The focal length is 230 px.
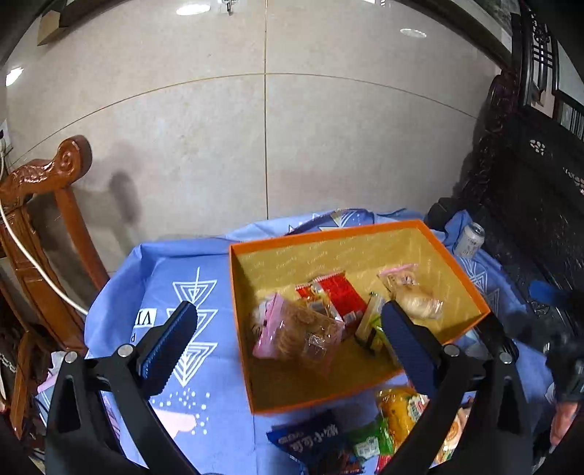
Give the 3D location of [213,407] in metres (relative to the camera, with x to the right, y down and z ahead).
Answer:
(-0.103, 0.227, 0.232)

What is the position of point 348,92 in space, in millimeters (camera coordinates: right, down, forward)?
(102, -254, 318)

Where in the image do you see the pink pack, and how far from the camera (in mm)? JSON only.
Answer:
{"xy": [296, 334], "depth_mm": 251}

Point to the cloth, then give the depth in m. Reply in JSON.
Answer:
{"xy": [164, 263], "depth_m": 0.413}

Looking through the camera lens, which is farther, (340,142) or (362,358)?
(340,142)

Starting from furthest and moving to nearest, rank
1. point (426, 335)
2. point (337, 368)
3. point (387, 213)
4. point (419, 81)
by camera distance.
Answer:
point (387, 213)
point (419, 81)
point (337, 368)
point (426, 335)

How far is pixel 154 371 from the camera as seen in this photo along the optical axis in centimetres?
5.9

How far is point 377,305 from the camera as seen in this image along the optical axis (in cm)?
32.4

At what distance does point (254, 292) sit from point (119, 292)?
0.247 m

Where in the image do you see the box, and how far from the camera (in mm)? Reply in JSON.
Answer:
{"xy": [365, 228], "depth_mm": 345}

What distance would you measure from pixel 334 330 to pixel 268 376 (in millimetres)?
112

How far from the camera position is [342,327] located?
10.44 inches

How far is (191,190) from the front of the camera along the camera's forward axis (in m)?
0.390

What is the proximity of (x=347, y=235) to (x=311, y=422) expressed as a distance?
0.280m

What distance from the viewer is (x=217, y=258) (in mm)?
433

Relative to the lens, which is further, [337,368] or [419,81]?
[419,81]

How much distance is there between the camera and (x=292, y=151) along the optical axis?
38.0 cm

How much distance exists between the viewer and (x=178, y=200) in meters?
0.396

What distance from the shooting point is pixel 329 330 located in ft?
0.850

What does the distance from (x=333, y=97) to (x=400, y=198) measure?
0.989ft
